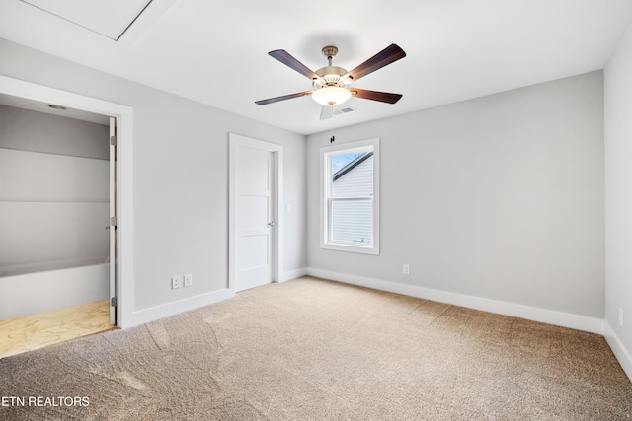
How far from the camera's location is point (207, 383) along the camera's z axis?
1919 mm

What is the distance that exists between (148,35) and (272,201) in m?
2.77

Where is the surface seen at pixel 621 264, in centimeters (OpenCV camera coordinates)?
(231, 41, 218)

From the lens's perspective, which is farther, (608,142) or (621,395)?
(608,142)

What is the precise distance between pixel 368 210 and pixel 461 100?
185cm

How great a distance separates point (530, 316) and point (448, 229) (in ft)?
3.90

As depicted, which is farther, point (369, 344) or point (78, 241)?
point (78, 241)

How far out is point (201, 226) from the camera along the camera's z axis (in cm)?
347

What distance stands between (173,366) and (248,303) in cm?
143

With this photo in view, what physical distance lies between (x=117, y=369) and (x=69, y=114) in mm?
3551

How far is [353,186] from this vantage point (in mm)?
4523

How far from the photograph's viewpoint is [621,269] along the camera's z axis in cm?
218

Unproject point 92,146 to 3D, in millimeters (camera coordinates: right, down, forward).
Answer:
(-3285, -943, 4238)

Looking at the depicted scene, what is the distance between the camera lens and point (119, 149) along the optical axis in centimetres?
281

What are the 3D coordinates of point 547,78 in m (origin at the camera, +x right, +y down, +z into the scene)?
(2.26, -1.29, 2.81)

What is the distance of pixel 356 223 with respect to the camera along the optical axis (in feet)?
14.7

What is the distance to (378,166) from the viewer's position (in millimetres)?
4109

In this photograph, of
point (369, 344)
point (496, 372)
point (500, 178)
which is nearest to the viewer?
point (496, 372)

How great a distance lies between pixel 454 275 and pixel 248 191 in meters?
2.95

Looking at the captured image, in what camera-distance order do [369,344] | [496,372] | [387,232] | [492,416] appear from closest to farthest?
[492,416] → [496,372] → [369,344] → [387,232]

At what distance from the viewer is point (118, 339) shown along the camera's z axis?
2.55 m

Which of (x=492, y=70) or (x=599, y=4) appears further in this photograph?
(x=492, y=70)

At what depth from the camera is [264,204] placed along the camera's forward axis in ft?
14.6
